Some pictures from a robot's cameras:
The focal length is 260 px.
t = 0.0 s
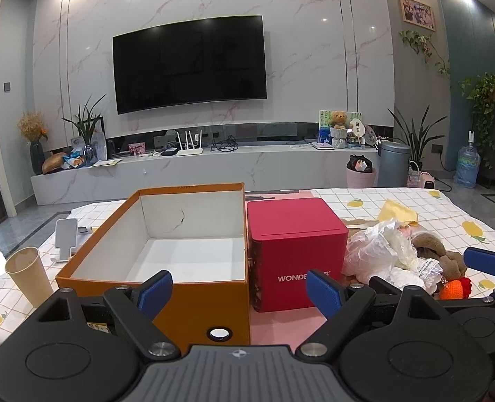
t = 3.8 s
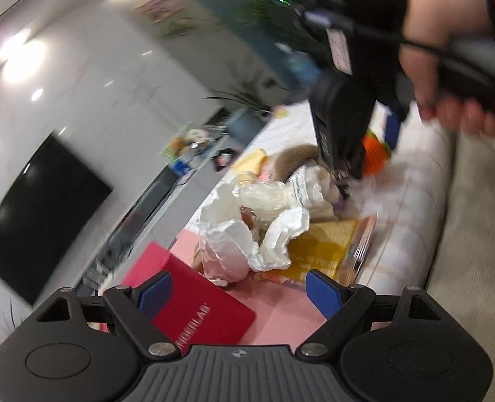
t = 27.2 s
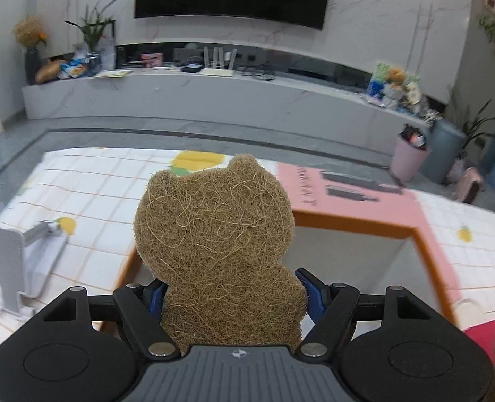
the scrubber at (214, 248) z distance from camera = 4.2 inches
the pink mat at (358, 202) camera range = 15.9 inches
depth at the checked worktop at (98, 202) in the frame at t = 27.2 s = 13.0 inches
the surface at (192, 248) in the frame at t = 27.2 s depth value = 4.2 inches
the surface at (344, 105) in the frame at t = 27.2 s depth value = 56.0 inches
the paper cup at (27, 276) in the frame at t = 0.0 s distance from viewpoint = 10.7 inches
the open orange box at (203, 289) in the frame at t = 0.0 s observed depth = 8.5 inches
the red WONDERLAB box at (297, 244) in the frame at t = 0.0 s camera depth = 11.4 inches
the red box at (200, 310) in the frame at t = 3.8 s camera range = 10.1 inches
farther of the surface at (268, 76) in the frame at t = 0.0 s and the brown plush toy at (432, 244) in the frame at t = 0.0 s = The surface at (268, 76) in the frame at t = 0.0 s
